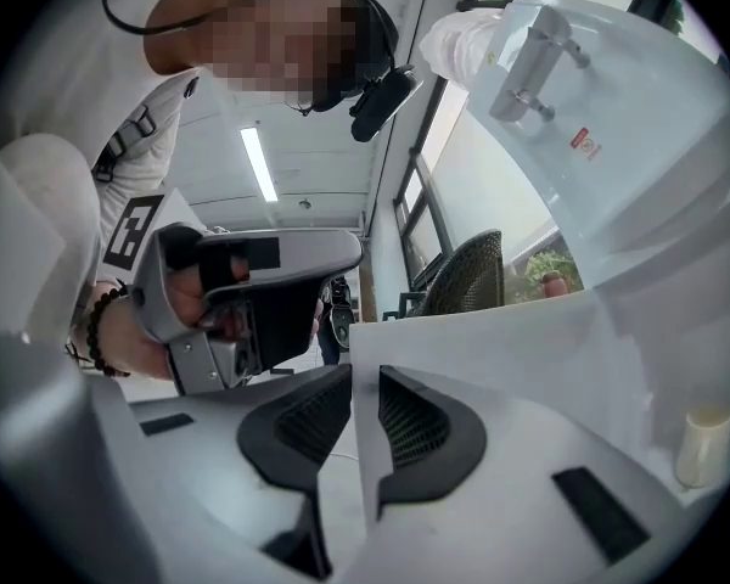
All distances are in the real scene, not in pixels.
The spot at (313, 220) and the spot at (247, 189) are 1.36 meters apart.
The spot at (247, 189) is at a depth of 2.55 meters.
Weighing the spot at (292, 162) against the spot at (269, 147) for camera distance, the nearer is the spot at (269, 147).
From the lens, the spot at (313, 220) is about 3.48 meters away.
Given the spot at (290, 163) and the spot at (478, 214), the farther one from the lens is the spot at (290, 163).
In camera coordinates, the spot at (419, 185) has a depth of 2.03 meters.
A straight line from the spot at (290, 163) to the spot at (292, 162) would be 0.04 meters long.
